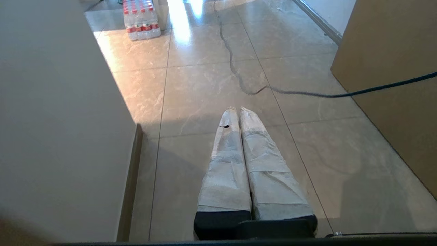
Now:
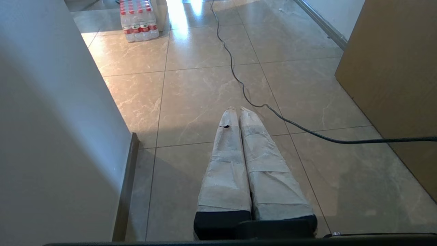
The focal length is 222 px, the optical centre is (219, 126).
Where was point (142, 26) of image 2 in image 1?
[144, 24]
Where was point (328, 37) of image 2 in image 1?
[325, 34]
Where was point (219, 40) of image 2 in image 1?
[219, 37]
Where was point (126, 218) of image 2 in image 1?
[132, 201]
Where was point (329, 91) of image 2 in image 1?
[325, 84]
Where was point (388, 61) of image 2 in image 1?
[379, 53]
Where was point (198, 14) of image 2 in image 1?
[198, 13]
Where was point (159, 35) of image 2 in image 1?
[161, 33]
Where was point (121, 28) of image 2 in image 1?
[123, 27]
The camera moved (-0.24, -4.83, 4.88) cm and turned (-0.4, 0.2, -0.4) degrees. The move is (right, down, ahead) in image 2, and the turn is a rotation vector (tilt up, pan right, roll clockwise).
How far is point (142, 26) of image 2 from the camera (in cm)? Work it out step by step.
In image 1: (144, 24)
Lens distortion: small
Without the rotation = (144, 24) rotated by (0.4, -0.2, 0.4) degrees = (144, 21)
Shift in y = 21 - 26 = -5 px, too small to triangulate
Depth ≈ 162.1 cm
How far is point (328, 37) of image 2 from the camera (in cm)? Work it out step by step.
In image 1: (325, 34)
Lens distortion: small
Without the rotation = (325, 34) rotated by (0.4, -0.2, 0.4) degrees = (325, 33)
Shift in y = 33 - 37 = -4 px, too small to triangulate
Depth ≈ 164.2 cm
